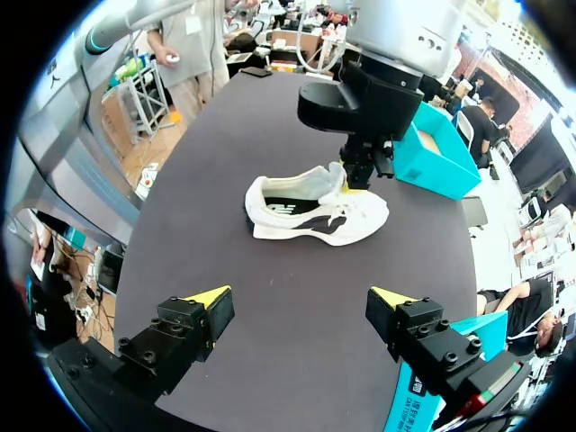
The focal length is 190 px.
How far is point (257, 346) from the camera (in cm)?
27.5
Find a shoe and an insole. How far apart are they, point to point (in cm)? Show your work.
Shoe: pixel (312, 202), depth ~ 36.6 cm
Insole: pixel (284, 206), depth ~ 35.4 cm
Offset across the image ~ 5.4 cm
Depth offset = 36.6 - 35.4 = 1.2 cm
Distance = sqrt(offset across the image**2 + depth offset**2) = sqrt(5.4**2 + 1.2**2) = 5.5 cm
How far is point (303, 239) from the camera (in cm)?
37.3
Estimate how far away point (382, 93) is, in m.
0.122
